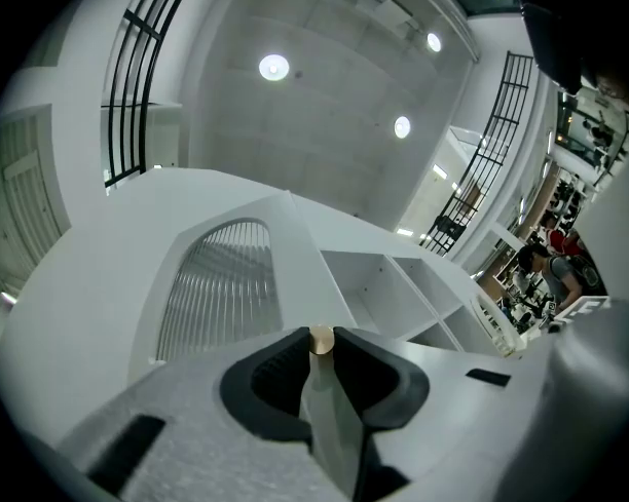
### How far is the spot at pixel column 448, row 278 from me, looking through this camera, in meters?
Roughly 1.244 meters.

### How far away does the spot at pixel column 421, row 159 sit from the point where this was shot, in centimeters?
Approximately 373.1 centimeters.

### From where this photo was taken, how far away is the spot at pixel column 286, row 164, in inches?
Its depth is about 159.7 inches.

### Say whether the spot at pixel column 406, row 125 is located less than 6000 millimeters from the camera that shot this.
yes

